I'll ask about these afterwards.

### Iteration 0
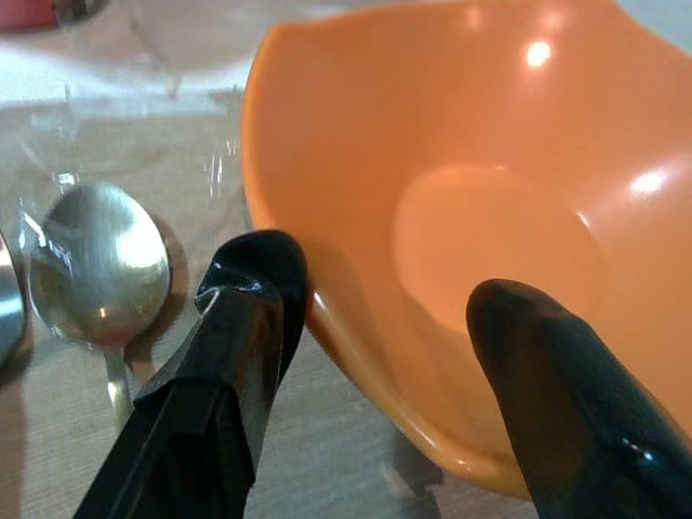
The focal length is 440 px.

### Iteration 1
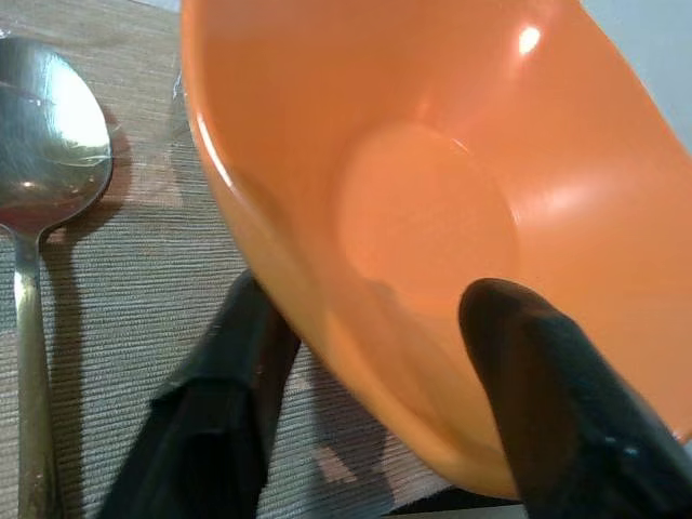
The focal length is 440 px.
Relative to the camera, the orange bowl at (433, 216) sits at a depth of 18 cm.
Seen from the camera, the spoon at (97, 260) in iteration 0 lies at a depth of 15 cm.
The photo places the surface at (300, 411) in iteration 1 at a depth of 13 cm.
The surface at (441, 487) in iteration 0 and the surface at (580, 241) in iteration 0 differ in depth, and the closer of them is the surface at (441, 487) in iteration 0.
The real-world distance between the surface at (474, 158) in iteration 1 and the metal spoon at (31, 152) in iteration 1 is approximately 17 cm.
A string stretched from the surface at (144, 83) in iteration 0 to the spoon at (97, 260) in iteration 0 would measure 13 cm.
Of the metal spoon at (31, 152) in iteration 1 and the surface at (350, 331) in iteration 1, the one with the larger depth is the metal spoon at (31, 152) in iteration 1.
